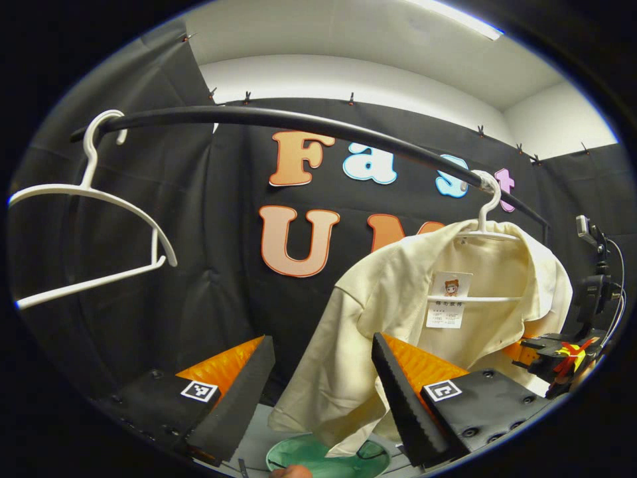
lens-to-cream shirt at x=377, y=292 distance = 0.260 metres
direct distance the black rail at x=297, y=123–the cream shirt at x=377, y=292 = 0.235 metres
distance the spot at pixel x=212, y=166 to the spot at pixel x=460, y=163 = 1.270 metres
